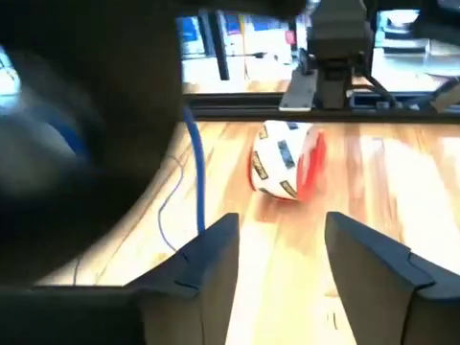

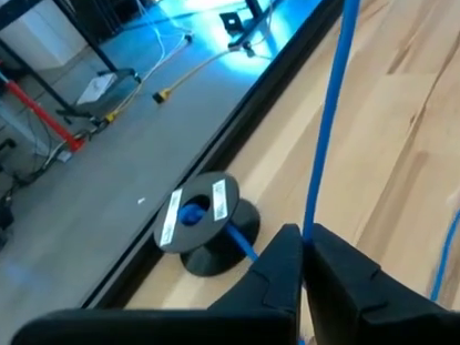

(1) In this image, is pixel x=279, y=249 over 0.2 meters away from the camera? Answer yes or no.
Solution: No
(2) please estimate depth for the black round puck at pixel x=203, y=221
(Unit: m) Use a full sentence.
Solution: The depth at the black round puck at pixel x=203, y=221 is 0.236 meters.
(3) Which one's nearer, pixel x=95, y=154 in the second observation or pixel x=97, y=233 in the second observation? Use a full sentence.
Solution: In the depth comparison of pixel x=95, y=154 in the second observation and pixel x=97, y=233 in the second observation, the closer one is pixel x=97, y=233 in the second observation.
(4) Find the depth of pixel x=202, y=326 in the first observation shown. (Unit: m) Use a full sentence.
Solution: The depth of pixel x=202, y=326 in the first observation shown is 0.061 meters.
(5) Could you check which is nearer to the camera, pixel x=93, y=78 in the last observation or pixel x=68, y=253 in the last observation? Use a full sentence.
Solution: Weighing pixel x=93, y=78 in the last observation against pixel x=68, y=253 in the last observation for camera distance, the nearer is pixel x=68, y=253 in the last observation.
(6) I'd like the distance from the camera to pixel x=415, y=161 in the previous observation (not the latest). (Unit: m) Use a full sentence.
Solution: Pixel x=415, y=161 in the previous observation (not the latest) appears at a camera distance of 0.381 meters.
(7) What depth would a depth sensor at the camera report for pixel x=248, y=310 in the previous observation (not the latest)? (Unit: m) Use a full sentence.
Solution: Pixel x=248, y=310 in the previous observation (not the latest) sits 0.265 meters from the camera.
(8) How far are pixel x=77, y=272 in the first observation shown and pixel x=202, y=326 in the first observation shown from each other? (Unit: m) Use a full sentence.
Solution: The distance separating pixel x=77, y=272 in the first observation shown and pixel x=202, y=326 in the first observation shown is roughly 0.318 meters.
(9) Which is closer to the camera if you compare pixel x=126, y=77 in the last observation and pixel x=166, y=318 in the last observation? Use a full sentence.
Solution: Comparing how far pixel x=126, y=77 in the last observation and pixel x=166, y=318 in the last observation are from the camera, the nearer is pixel x=166, y=318 in the last observation.
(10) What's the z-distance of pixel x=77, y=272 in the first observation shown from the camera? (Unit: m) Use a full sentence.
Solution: As far as I can tell, pixel x=77, y=272 in the first observation shown is 0.330 meters from the camera.
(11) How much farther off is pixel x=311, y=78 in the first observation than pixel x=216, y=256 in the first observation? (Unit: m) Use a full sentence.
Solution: The difference in camera distance, pixel x=311, y=78 in the first observation minus pixel x=216, y=256 in the first observation, is 0.495 meters.
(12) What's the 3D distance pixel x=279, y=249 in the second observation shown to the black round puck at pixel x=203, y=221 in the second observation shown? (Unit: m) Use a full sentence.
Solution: A straight line from pixel x=279, y=249 in the second observation shown to the black round puck at pixel x=203, y=221 in the second observation shown would be 0.155 meters long.
